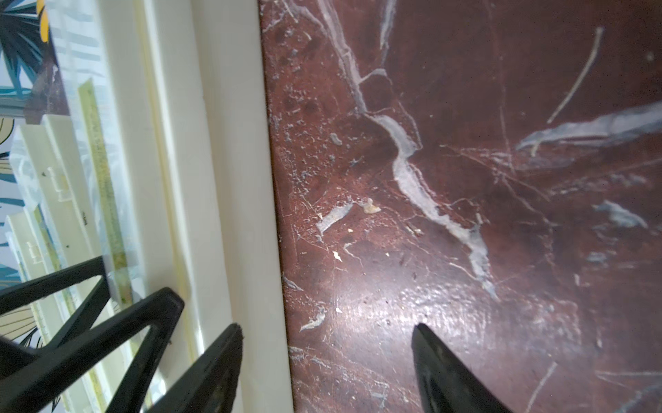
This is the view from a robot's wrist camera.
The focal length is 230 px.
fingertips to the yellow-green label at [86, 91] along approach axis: 6.7 cm
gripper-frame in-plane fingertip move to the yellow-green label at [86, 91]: left: 12.4 cm, up: 8.3 cm
